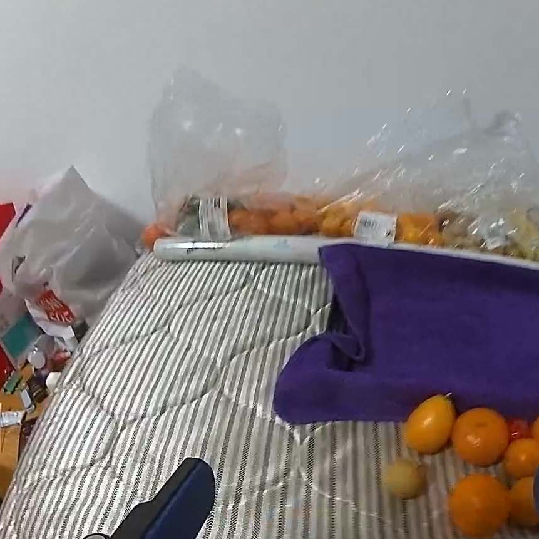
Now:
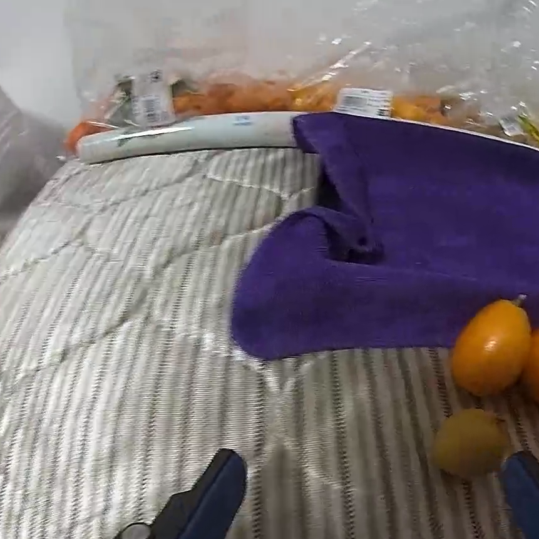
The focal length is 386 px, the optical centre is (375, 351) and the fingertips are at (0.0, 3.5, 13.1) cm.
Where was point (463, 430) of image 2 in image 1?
[396, 472]
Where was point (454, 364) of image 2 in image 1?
[406, 432]
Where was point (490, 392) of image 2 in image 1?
[427, 450]
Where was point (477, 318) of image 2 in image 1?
[420, 405]
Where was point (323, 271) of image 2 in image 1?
[328, 376]
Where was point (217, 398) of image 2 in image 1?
[264, 444]
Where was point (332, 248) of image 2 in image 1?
[335, 360]
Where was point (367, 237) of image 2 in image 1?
[361, 350]
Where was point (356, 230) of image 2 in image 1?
[353, 346]
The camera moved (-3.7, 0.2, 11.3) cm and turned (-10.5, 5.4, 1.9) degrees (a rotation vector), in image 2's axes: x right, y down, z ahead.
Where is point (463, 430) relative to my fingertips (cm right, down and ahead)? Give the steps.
Match in image 1: (396, 472)
Lens distortion: small
Corrected for the turn = (396, 472) rotated by (10.5, -5.4, -1.9) degrees = (362, 397)
Parallax in x = 362 - 463 = -101 px
Pixels from centre = 362 - 375 = -13 px
Depth = (focal length · move right - pixels from centre · move ahead) / parallax = (386 · (-3.7) - (-13) · 11.3) / (-101) = (-1428.2 - (-146.9)) / (-101) = -1281.3 / (-101) = 12.7 cm
Right of the camera = (x - centre x) · depth / focal length = (463 - 375) · 12.7 / 386 = 2.9 cm
Down from the camera = (y - centre y) · depth / focal length = (430 - 351) · 12.7 / 386 = 2.6 cm
Offset = (right, down, depth) - fingertips = (2.9, 2.6, 12.7) - (0.0, 3.5, 13.1) = (2.9, -0.9, -0.4) cm
Between the fingers? maybe
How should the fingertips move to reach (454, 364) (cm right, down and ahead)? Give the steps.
Match in image 1: (406, 432)
Lens distortion: small
Corrected for the turn = (406, 432) rotated by (10.5, -5.4, -1.9) degrees = (371, 359)
Parallax in x = 371 - 454 = -83 px
Pixels from centre = 371 - 375 = -4 px
Depth = (focal length · move right - pixels from centre · move ahead) / parallax = (386 · (-3.7) - (-4) · 11.3) / (-83) = (-1428.2 - (-45.2)) / (-83) = -1383 / (-83) = 16.7 cm
Right of the camera = (x - centre x) · depth / focal length = (454 - 375) · 16.7 / 386 = 3.4 cm
Down from the camera = (y - centre y) · depth / focal length = (364 - 351) · 16.7 / 386 = 0.6 cm
Offset = (right, down, depth) - fingertips = (3.4, 0.6, 16.7) - (0.0, 3.5, 13.1) = (3.4, -2.9, 3.6) cm
Between the fingers? no
